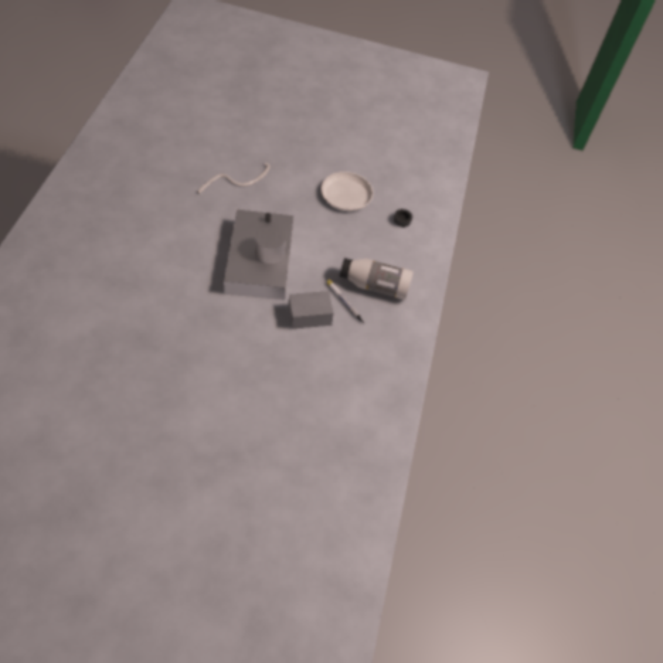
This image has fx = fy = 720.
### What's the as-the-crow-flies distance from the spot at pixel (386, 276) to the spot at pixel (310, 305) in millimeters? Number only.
118

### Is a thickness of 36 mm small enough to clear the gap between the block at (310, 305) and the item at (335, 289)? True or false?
false

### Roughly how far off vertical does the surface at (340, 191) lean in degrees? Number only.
90

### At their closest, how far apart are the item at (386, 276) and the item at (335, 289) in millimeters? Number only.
13

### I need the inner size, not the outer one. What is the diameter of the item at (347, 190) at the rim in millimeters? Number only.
81

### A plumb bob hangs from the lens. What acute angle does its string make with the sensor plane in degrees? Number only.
55

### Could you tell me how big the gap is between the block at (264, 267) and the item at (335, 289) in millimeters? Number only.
57

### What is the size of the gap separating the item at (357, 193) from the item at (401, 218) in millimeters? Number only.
44

